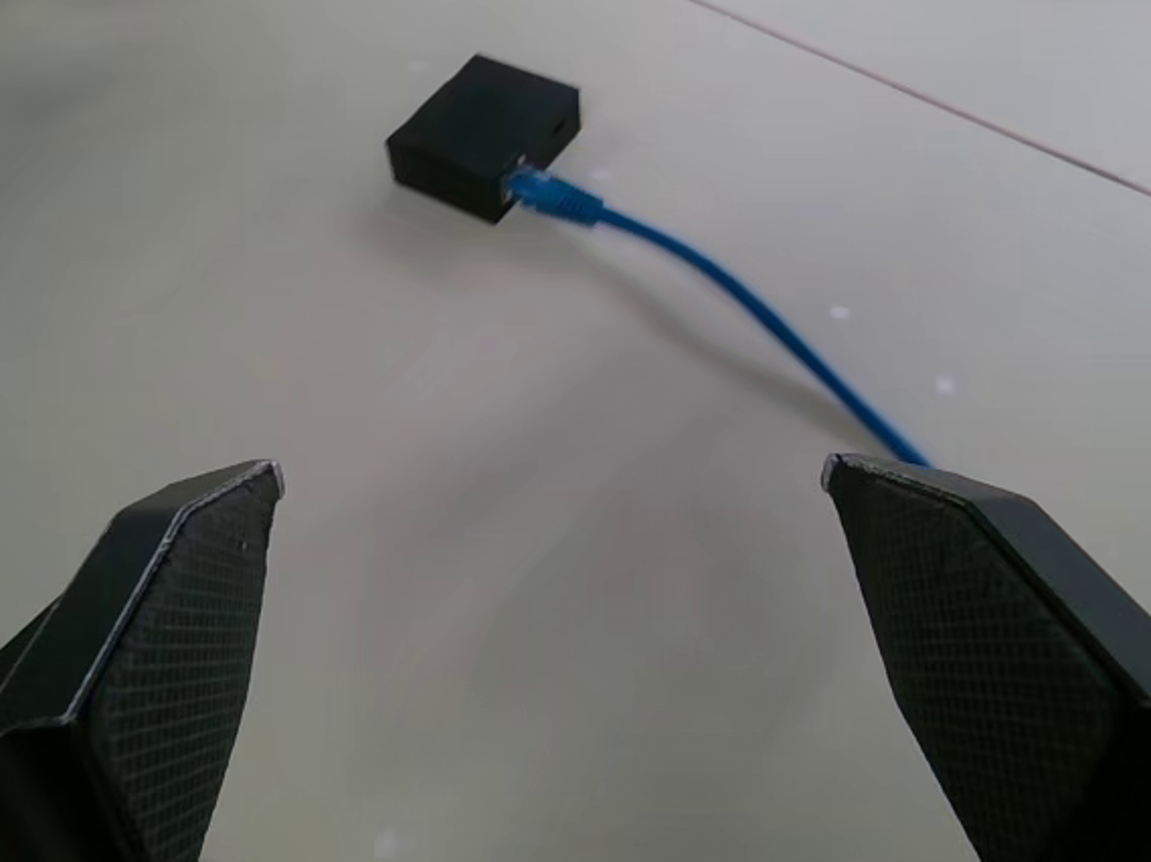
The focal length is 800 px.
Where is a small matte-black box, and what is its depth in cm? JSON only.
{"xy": [496, 118], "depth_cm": 26.0}
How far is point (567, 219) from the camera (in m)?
0.25
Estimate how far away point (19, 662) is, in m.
0.06
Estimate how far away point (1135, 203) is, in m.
0.24
